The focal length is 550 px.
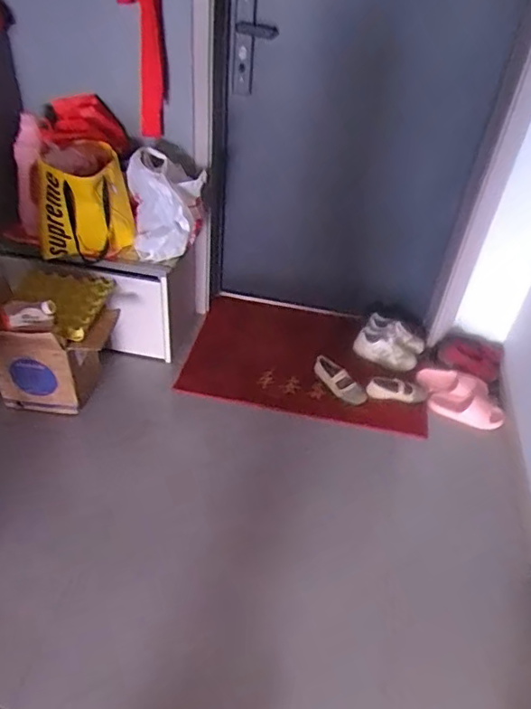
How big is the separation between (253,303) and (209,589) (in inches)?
46.98

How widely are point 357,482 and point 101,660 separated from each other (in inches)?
37.05

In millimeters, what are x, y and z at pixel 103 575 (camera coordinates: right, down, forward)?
(-508, 691, 1725)

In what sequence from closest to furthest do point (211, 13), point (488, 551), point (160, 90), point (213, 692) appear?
point (213, 692), point (488, 551), point (211, 13), point (160, 90)

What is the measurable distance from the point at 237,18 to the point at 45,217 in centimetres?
113.5

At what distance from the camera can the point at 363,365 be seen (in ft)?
7.179

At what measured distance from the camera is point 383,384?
6.688 ft

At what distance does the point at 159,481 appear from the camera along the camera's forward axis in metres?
1.865

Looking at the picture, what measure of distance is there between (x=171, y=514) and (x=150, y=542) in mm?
109

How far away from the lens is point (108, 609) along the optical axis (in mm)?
1670

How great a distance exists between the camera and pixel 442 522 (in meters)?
1.826

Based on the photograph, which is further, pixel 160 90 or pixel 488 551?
pixel 160 90

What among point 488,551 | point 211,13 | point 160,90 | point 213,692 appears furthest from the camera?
point 160,90

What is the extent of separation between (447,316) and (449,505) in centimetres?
79.9

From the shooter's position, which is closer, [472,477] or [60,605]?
[60,605]

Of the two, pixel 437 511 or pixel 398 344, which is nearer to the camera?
pixel 437 511

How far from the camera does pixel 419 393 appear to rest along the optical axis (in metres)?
2.043

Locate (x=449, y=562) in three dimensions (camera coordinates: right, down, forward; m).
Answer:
(0.591, 0.666, 1.771)

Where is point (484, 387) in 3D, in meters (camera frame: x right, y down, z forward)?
(0.812, 0.122, 2.042)

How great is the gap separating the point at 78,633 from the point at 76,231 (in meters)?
1.198

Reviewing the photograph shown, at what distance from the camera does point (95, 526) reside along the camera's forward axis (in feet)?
5.886

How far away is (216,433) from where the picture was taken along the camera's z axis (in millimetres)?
1932

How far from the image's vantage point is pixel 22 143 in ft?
5.347
